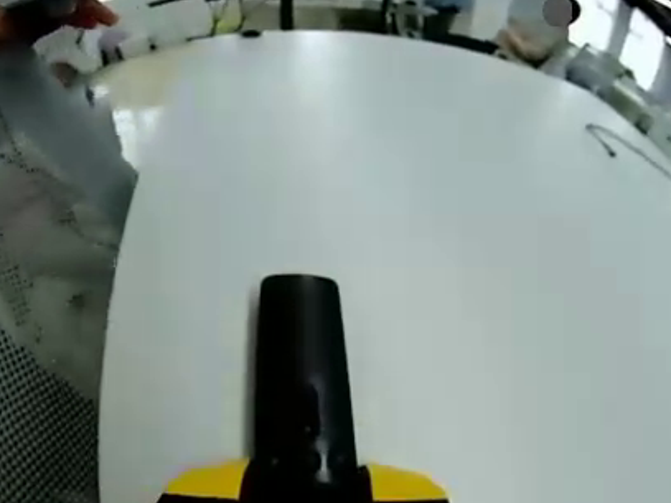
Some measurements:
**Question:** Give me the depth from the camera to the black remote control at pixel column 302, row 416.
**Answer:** 10.3 centimetres.

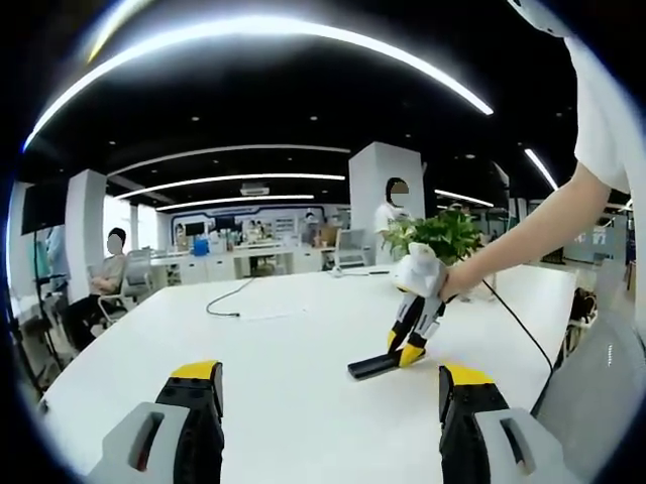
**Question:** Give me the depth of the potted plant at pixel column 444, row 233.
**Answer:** 69.1 centimetres.

